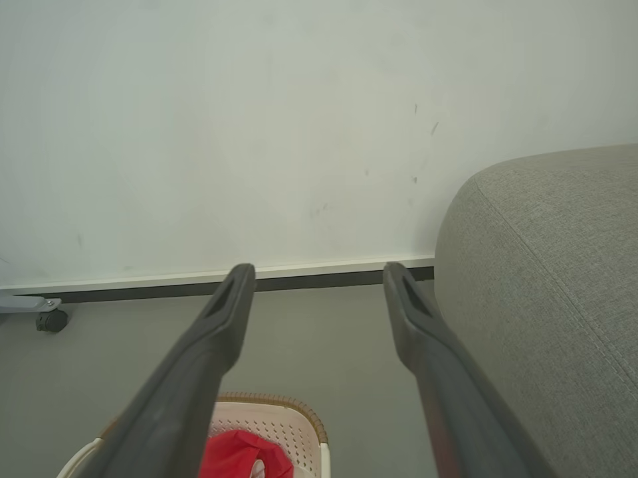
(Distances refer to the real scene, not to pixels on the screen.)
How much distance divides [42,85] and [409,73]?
2.069 ft

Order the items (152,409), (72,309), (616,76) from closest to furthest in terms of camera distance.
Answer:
(152,409) → (616,76) → (72,309)

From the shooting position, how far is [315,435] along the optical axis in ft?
1.199

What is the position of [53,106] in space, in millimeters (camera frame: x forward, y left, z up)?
(591, 478, 239)

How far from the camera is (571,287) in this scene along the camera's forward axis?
0.254 m

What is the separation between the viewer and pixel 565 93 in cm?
51.8

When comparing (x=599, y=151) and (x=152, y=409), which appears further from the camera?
(x=599, y=151)

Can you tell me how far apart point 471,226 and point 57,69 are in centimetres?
71.1

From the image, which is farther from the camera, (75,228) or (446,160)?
(75,228)

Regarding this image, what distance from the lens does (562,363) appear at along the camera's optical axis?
232mm

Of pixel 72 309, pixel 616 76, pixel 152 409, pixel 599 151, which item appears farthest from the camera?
pixel 72 309

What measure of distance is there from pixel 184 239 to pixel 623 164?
0.756m

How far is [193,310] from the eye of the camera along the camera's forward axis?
77.8cm

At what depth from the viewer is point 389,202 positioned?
64.6cm

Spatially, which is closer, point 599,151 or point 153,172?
point 599,151

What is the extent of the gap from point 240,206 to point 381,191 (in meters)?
0.287

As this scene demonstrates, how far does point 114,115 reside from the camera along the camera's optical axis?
0.593 meters

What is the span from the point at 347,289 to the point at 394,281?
67.6 cm

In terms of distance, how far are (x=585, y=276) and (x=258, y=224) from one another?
22.31 inches

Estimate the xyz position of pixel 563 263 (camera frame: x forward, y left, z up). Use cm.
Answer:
(27.1, -21.7, -2.2)

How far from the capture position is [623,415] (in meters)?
0.182

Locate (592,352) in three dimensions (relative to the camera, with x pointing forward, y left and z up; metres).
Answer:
(0.215, -0.200, -0.082)

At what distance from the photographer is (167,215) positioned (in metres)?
0.696
